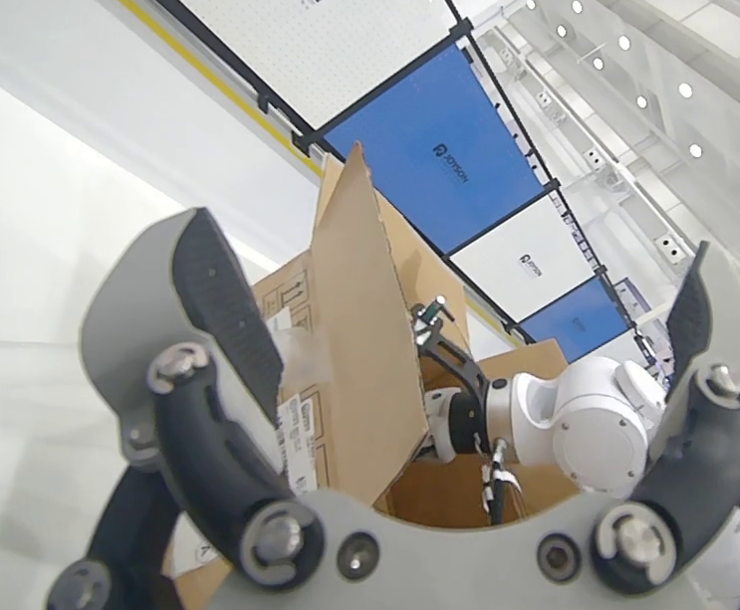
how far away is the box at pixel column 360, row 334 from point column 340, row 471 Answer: The segment joining point column 340, row 471 and the box at pixel column 360, row 334 has a length of 0.08 m.
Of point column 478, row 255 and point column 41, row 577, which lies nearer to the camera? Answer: Of point column 478, row 255 and point column 41, row 577, the camera is closer to point column 41, row 577.
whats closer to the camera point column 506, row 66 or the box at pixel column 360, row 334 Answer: Point column 506, row 66 and the box at pixel column 360, row 334 differ in depth, and the closer of them is the box at pixel column 360, row 334.
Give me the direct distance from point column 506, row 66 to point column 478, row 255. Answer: Going straight from point column 506, row 66 to point column 478, row 255 covers 4.55 m.
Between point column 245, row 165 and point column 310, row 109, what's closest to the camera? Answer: Of the two, point column 245, row 165 and point column 310, row 109, the one nearest the camera is point column 245, row 165.
